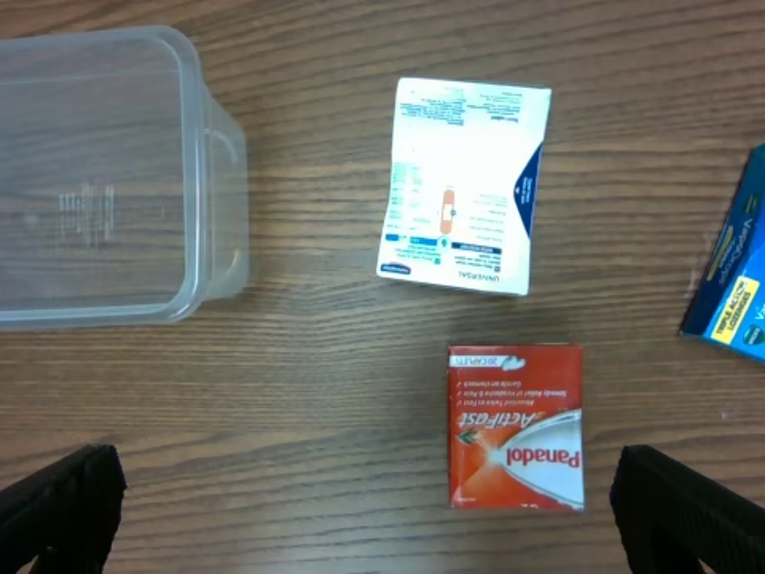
I want to point straight at the container near 51,145. In my camera view, up or down? Tell me briefly. Answer: Shift up, then it points at the container near 51,145.
How far should you strafe to line up with the red box near 515,383? Give it in cm. Tell me briefly. Answer: That's 8.1 cm to the right.
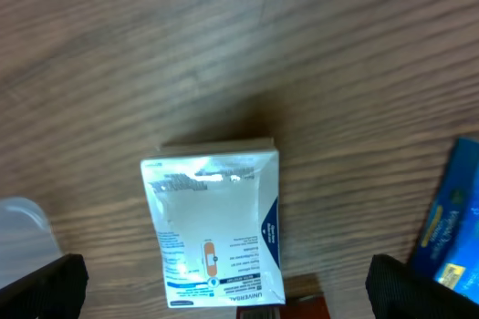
How far should you strafe to line up with the blue box near 465,255? Give it in cm. Tell me briefly. Answer: That's 15.1 cm to the right.
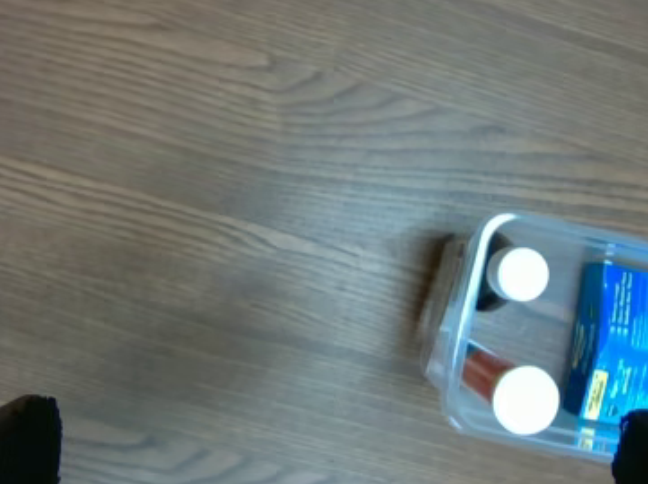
How far should you strafe to line up with the blue box near 639,305? Give it in cm. Tell me briefly. Answer: That's 21.6 cm to the right.
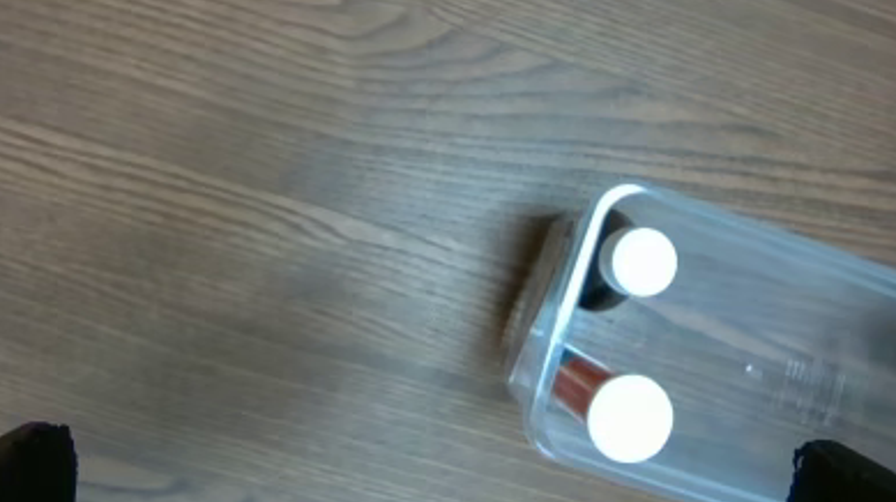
How far should you strafe to line up with the container near 798,346? Give it in cm. Tell me briefly. Answer: That's 22.4 cm to the right.
